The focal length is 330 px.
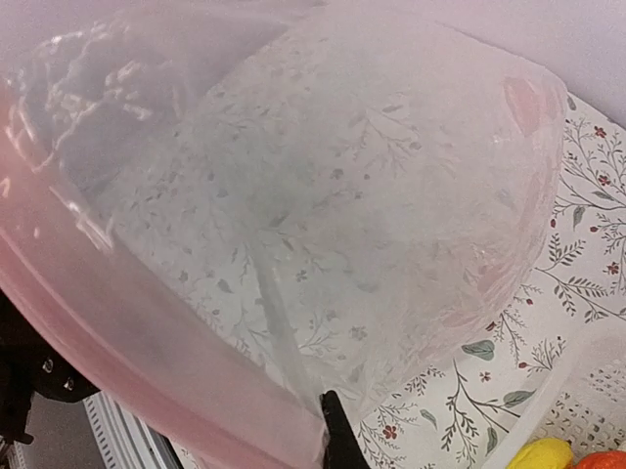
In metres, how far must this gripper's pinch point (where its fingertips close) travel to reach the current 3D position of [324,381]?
0.237

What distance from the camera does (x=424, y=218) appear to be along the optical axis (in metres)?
0.350

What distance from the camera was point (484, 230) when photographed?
0.319 m

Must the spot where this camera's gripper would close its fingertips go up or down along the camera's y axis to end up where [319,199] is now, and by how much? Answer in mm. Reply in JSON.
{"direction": "up", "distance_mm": 92}

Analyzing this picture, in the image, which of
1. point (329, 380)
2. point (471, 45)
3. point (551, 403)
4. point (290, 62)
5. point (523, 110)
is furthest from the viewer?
point (290, 62)

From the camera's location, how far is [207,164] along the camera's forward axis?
465 mm

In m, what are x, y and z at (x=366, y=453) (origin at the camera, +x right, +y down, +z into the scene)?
(0.049, 0.210, 0.266)

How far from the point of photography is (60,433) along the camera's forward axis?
0.405 m

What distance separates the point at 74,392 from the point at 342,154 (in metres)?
0.381

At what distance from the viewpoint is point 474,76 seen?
0.404 metres

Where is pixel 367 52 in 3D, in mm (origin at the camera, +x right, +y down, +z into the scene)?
(86, -294, 485)

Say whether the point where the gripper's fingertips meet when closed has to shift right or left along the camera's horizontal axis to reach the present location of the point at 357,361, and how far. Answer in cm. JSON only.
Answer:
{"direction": "right", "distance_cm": 4.1}

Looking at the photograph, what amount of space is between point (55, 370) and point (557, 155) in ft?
1.554

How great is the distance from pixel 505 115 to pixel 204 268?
42.7 centimetres

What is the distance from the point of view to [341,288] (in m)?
0.348

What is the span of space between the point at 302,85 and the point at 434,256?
336mm

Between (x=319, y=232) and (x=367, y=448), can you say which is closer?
(x=367, y=448)

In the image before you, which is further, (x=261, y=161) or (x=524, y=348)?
(x=261, y=161)

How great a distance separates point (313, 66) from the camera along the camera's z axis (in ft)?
1.652

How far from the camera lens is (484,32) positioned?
40.5 centimetres

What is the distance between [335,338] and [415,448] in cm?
13.8

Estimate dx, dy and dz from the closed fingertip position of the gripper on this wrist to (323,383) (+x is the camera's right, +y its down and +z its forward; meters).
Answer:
(0.007, 0.098, 0.216)

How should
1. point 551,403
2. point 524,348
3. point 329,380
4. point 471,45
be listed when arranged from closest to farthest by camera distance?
1. point 551,403
2. point 524,348
3. point 329,380
4. point 471,45

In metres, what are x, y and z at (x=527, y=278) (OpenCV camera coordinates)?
(0.209, 0.046, 0.279)

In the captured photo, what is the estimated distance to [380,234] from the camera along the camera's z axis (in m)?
0.360

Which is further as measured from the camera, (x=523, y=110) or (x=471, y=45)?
(x=471, y=45)

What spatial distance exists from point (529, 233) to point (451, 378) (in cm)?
16.8
